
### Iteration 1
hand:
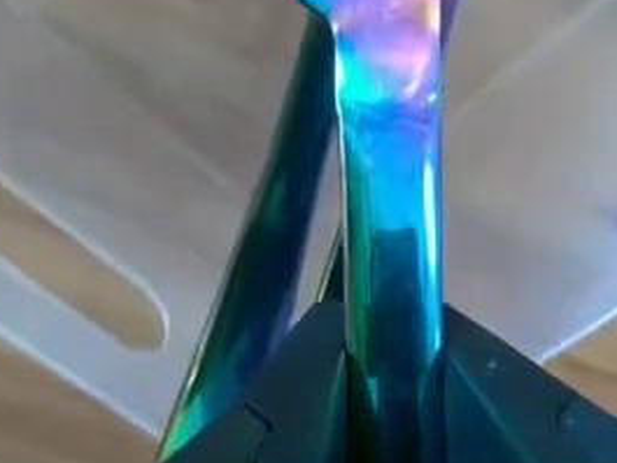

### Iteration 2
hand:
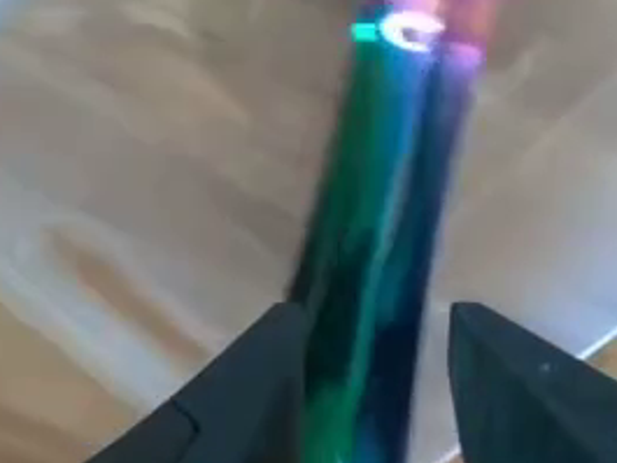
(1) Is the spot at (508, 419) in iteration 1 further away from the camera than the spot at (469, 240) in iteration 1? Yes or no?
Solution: No
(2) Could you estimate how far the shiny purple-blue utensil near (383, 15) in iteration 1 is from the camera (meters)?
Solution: ~0.088 m
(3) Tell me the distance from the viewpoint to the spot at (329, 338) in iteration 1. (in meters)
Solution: ~0.090 m
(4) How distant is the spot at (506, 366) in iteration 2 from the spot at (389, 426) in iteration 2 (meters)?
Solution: ~0.083 m
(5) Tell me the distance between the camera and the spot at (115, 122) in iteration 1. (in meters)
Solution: ~0.200 m
